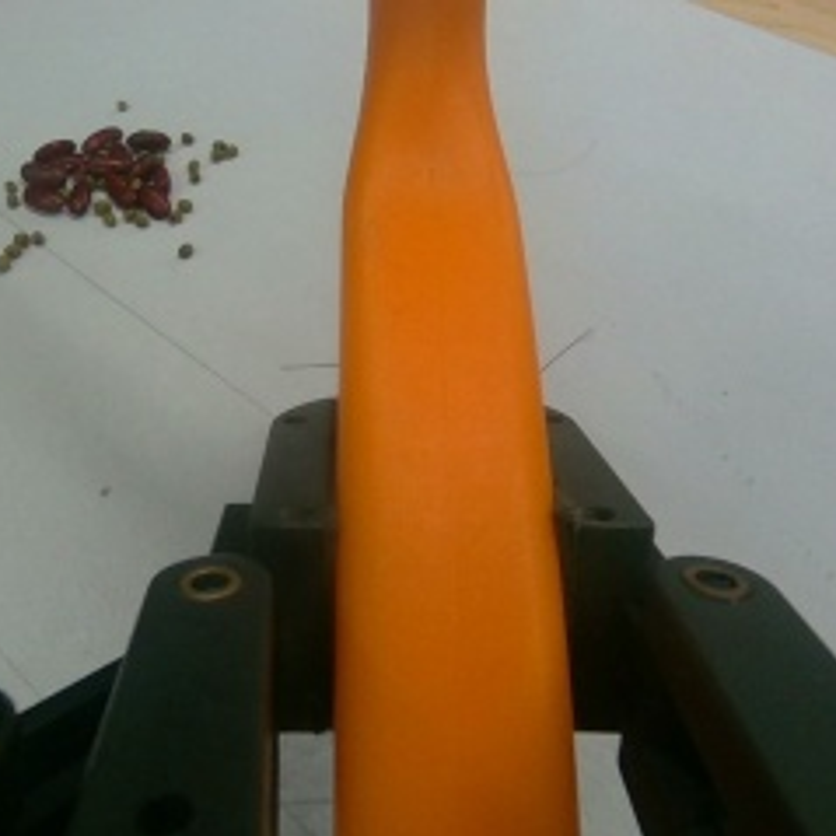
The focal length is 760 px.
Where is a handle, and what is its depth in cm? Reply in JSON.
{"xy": [438, 351], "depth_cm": 8.9}
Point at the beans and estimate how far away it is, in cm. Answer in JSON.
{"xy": [99, 169], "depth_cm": 27.4}
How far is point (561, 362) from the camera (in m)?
0.24
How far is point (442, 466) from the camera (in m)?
0.08
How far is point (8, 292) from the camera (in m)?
0.25
